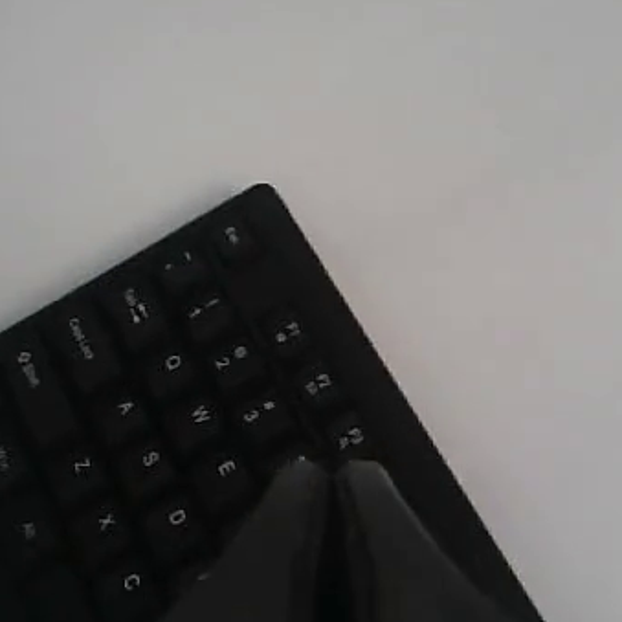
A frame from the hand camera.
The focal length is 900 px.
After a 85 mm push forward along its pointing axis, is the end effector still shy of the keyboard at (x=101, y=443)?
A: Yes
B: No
A: Yes
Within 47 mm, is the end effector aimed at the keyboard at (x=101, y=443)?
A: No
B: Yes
A: No
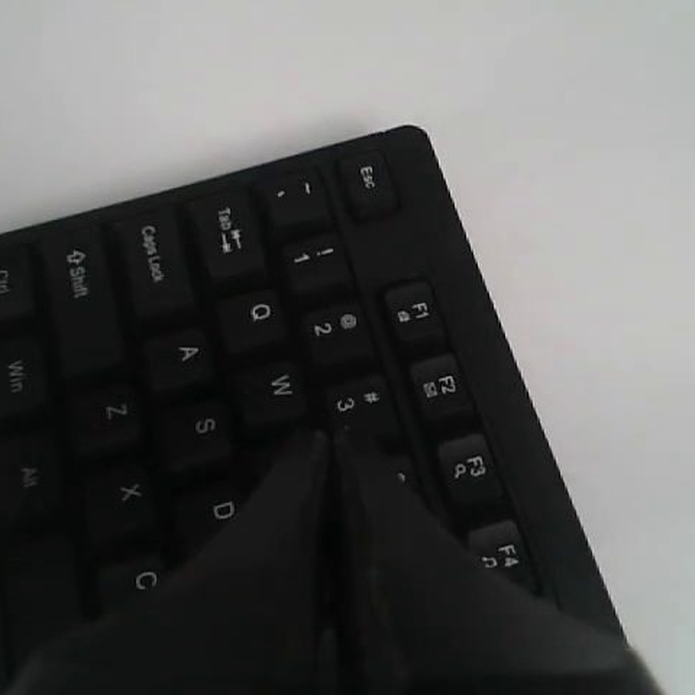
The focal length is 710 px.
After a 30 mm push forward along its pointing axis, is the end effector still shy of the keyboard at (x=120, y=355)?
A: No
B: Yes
B: Yes
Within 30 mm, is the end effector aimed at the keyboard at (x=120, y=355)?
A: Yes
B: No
B: No
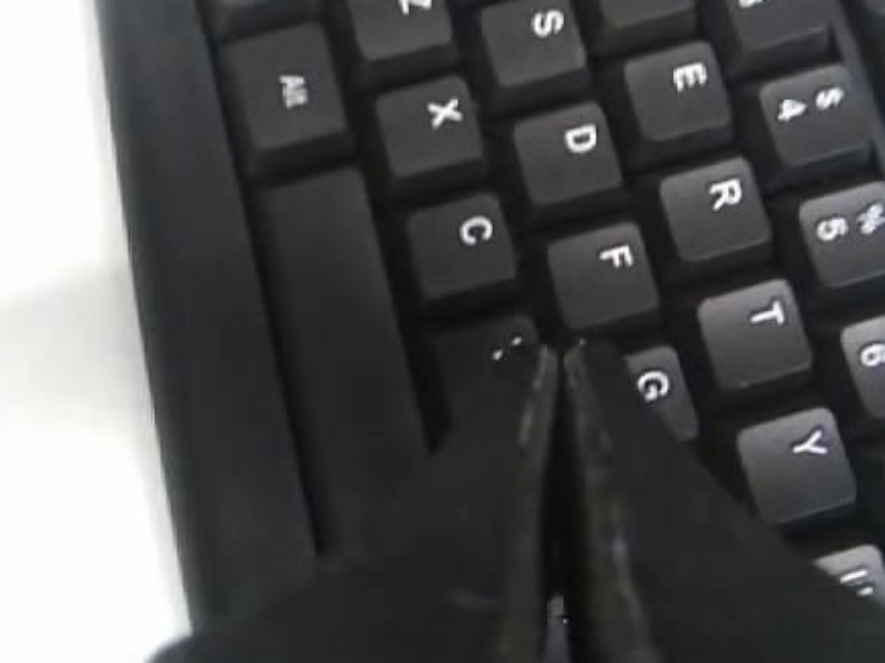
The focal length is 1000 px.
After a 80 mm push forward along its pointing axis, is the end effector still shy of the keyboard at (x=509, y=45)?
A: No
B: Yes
A: No
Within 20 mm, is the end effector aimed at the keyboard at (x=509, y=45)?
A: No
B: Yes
A: No
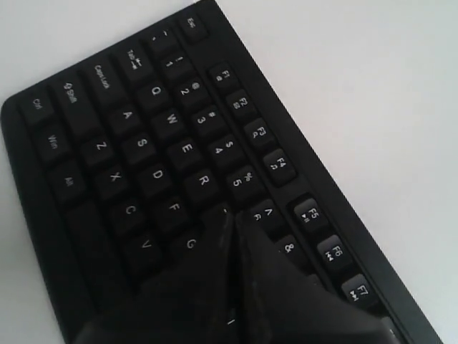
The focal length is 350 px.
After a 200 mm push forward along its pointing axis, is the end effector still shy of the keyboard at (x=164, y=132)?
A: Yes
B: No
B: No
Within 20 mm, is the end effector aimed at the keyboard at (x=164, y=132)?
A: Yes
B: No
B: No
